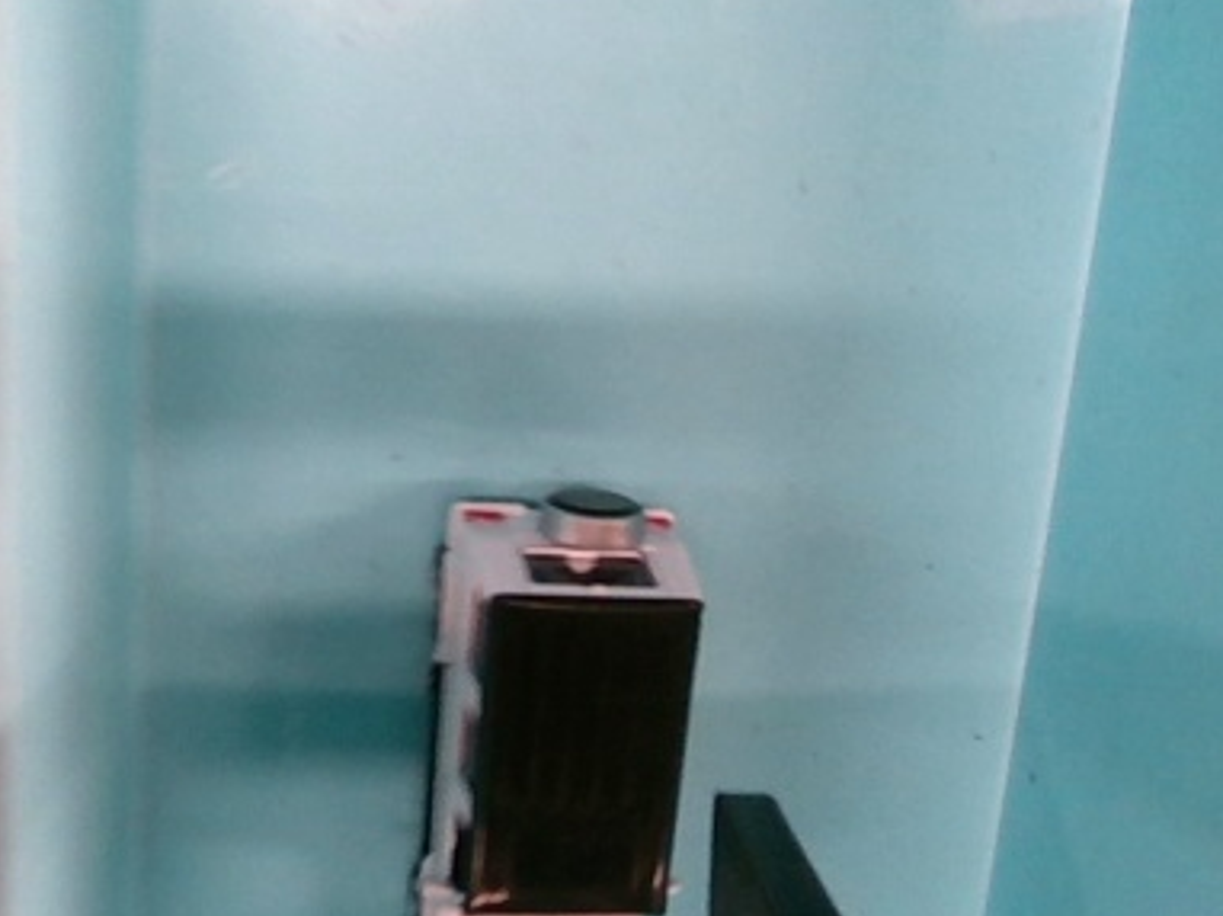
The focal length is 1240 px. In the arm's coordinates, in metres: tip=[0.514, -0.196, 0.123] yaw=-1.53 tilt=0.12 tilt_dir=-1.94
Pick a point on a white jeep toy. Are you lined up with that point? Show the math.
White jeep toy: pixel (558, 802)
Where the gripper would land: (330, 544)
Gap right in the image: about 0.042 m
Gap up in the image: about -0.039 m
Image right, in the arm's axes = (cos(yaw), sin(yaw)) = (cos(-1.53), sin(-1.53)) = (0.041, -0.999)
Image up, in the arm's axes = (-sin(yaw), cos(yaw)) = (0.999, 0.041)
Move = gap right * image right + gap up * image up = 0.042 * (0.041, -0.999) + (-0.039) * (0.999, 0.041) = (-0.037, -0.044) m
New position = tip + move = (0.514, -0.196) + (-0.037, -0.044) = (0.477, -0.240) m
Distance to move = sqrt((-0.037)^2 + (-0.044)^2) = 0.057 m
Lined up (within 0.02 m)? 0.057 >= 0.02, so no
